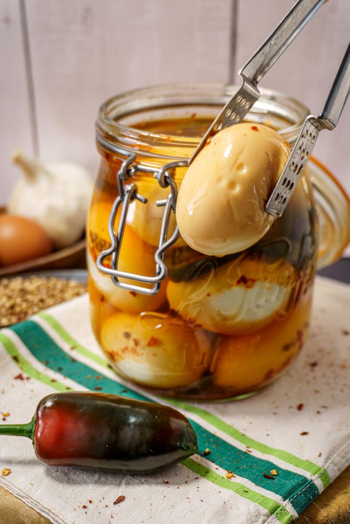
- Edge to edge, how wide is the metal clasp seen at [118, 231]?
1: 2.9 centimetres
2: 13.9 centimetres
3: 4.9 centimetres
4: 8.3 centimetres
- 1: 2.9 centimetres
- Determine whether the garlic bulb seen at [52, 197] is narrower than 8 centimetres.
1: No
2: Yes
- 2: Yes
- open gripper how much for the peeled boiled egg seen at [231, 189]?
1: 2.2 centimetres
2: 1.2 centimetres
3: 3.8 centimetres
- 3: 3.8 centimetres
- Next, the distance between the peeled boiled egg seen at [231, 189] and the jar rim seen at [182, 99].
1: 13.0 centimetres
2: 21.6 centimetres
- 1: 13.0 centimetres
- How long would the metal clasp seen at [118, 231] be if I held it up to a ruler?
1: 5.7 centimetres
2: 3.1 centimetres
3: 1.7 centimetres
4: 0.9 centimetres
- 1: 5.7 centimetres
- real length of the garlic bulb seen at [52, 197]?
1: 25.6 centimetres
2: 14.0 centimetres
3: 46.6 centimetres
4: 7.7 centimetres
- 4: 7.7 centimetres
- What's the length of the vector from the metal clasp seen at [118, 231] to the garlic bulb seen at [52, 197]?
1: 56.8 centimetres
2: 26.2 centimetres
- 2: 26.2 centimetres
